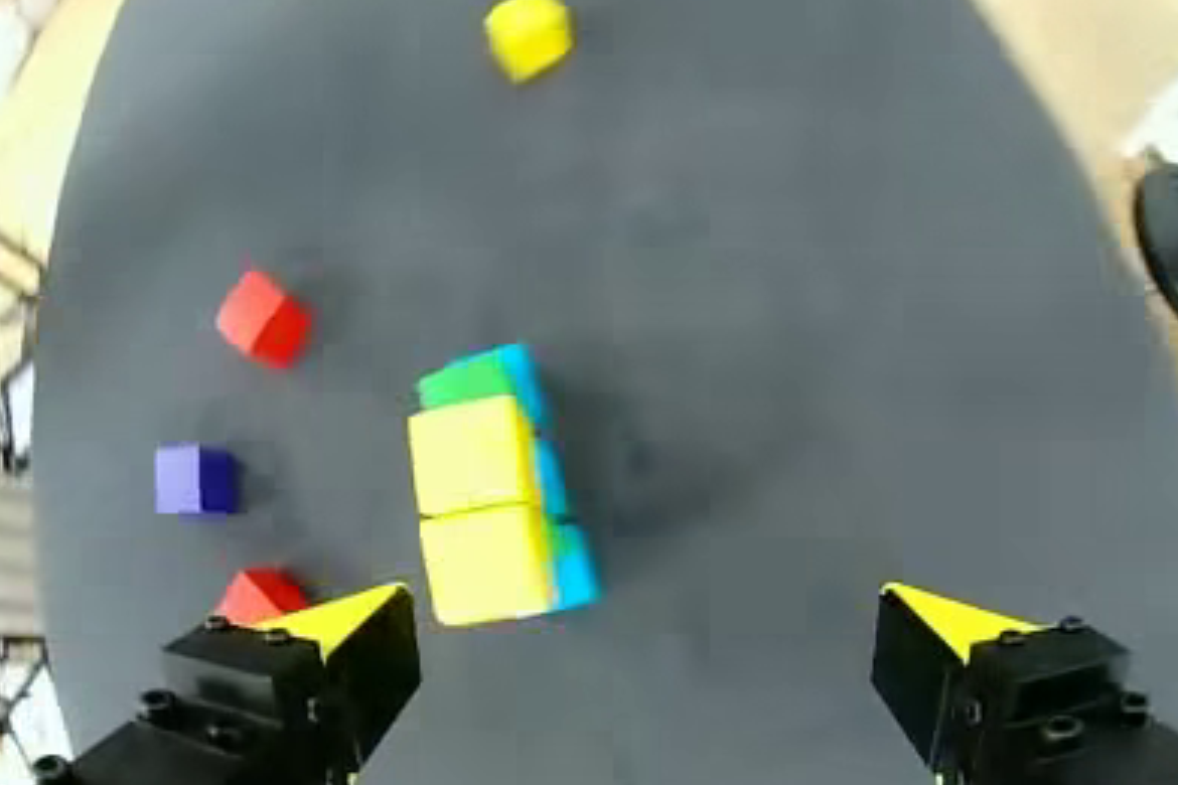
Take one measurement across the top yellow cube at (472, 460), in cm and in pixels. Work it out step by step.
Actual size ≈ 3.0 cm
Opposite edges: (465, 403), (479, 508)
Size in the image = √((479 - 465)² + (508 - 403)²) = 106 px
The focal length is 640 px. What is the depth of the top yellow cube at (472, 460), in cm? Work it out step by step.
Depth = focal length · actual size / size in the image = 640 · 3.0 / 106 = 18.1 cm
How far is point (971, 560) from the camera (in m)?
0.253
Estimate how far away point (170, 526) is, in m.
0.244
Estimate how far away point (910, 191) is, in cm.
30.3
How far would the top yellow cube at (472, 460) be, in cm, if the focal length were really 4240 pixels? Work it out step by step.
Depth = focal length · actual size / size in the image = 4240 · 3.0 / 106 = 120.0 cm
